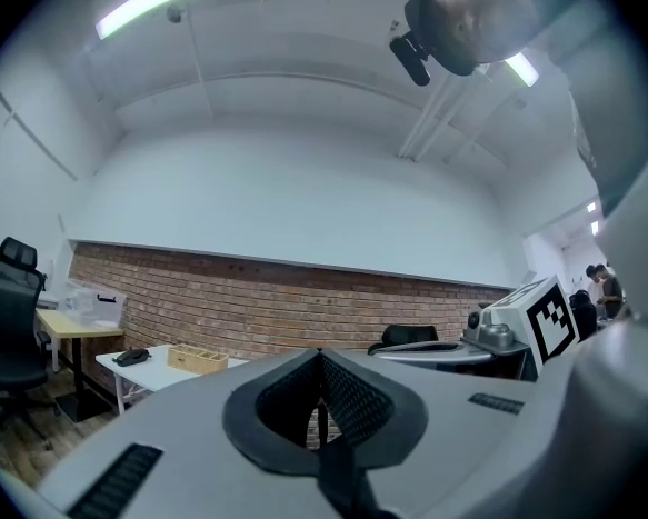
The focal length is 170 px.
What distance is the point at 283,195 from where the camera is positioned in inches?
47.25

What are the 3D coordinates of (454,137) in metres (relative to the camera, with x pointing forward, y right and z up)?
(1.496, 1.581, 1.518)

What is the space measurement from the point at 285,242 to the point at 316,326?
1.980 feet

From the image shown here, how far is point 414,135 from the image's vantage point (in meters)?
1.323

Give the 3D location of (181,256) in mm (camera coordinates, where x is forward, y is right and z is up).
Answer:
(1071, -1103, 38)

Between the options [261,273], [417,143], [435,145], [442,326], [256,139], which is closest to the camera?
[261,273]

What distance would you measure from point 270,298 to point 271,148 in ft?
4.280

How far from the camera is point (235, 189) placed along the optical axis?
1.154 metres

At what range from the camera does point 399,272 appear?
1168 millimetres

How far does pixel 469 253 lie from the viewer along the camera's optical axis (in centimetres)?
137.8

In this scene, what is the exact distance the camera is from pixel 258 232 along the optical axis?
1081mm

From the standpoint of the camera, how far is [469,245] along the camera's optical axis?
4.640 ft

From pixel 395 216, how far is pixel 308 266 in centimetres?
83.1

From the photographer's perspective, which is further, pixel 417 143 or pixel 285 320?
pixel 417 143

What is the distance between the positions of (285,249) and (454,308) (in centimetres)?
159.0

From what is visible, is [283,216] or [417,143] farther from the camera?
[417,143]

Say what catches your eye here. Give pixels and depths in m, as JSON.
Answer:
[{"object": "container", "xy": [196, 357], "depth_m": 0.596}]

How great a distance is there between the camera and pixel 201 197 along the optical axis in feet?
3.585
